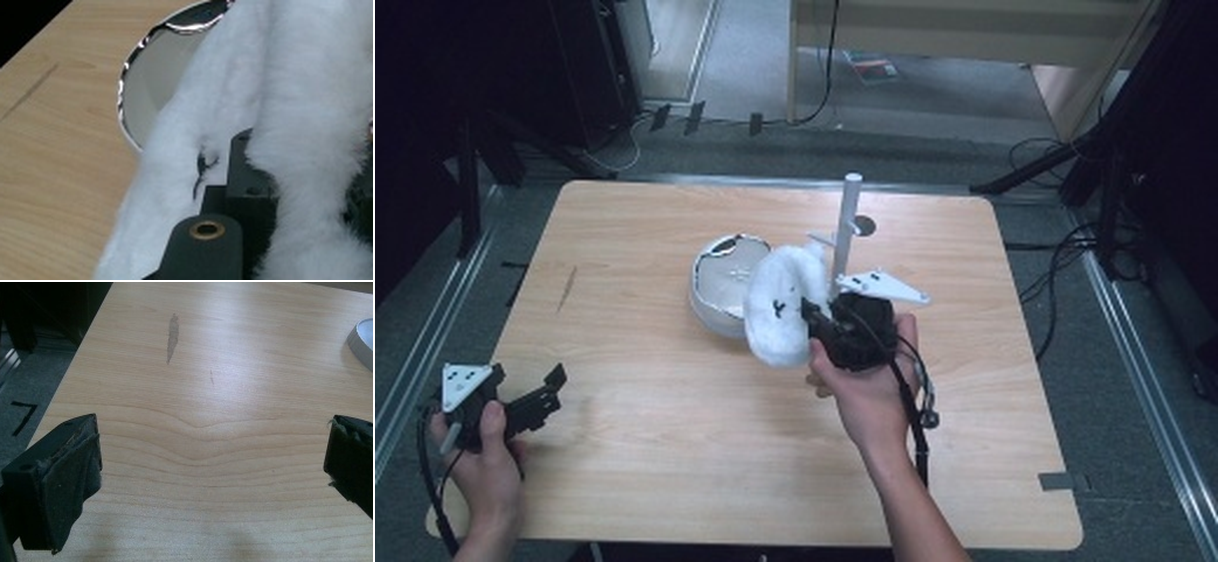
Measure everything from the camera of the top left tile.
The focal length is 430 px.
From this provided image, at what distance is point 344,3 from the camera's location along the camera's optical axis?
92mm

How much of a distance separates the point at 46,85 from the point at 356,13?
0.430 m

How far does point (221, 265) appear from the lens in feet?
0.209

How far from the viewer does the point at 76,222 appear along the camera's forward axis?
346mm

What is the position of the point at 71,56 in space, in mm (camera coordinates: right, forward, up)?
(-123, 503, 93)

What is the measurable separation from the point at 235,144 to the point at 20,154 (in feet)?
1.173

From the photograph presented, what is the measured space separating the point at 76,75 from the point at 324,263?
1.431 feet

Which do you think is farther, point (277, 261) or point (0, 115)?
point (0, 115)

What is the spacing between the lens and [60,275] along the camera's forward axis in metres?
0.320

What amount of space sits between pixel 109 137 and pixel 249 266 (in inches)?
12.91

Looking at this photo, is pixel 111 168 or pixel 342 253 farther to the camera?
pixel 111 168

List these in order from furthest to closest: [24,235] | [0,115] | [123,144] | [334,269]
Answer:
[0,115], [123,144], [24,235], [334,269]

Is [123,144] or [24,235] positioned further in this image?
[123,144]

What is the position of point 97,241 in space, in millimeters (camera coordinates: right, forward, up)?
(-62, 326, -74)

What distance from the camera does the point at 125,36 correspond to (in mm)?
495

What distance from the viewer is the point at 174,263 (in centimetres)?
6.5

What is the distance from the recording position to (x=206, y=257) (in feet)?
0.216

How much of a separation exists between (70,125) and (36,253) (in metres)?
0.130

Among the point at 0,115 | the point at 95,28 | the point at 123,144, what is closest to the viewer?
the point at 123,144

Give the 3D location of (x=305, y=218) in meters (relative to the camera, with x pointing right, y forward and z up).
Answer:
(0.022, 0.077, -0.015)

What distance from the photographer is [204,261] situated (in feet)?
0.213

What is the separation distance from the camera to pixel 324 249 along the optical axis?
0.240ft

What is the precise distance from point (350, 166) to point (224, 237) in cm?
3.2
